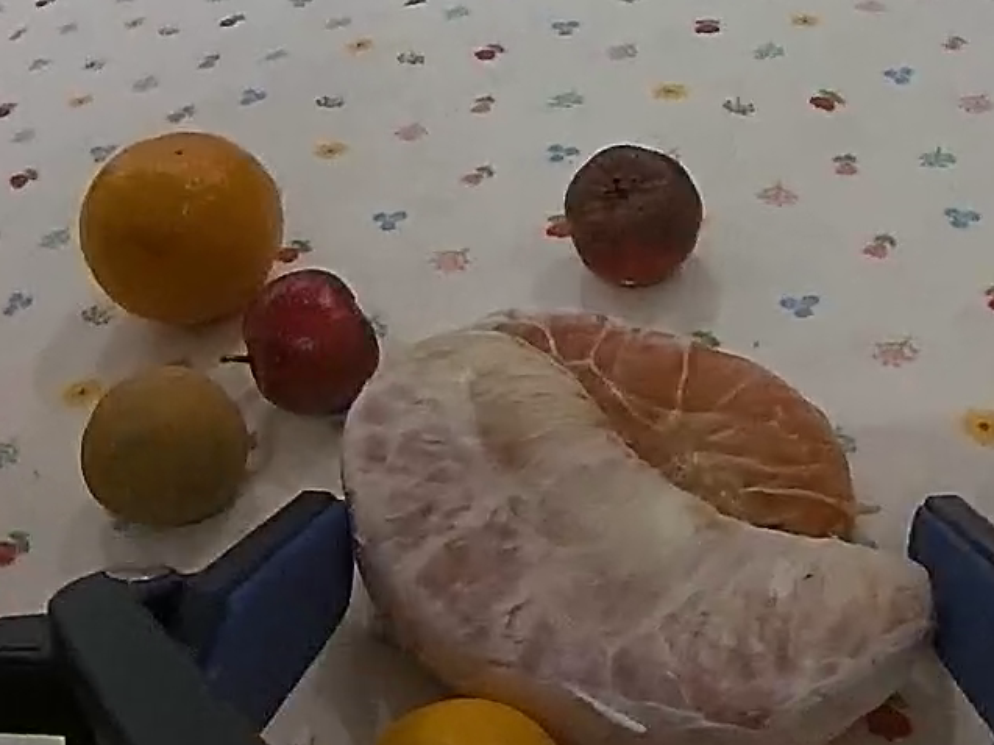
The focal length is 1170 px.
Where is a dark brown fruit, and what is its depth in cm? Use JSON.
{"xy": [634, 211], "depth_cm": 21.1}
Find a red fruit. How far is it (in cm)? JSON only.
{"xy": [309, 339], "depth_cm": 18.6}
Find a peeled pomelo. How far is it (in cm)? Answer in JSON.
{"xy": [617, 500], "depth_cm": 15.2}
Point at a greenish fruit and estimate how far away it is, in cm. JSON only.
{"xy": [166, 444], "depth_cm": 16.8}
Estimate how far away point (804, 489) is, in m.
0.159
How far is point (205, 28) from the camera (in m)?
0.329
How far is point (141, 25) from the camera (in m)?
0.334
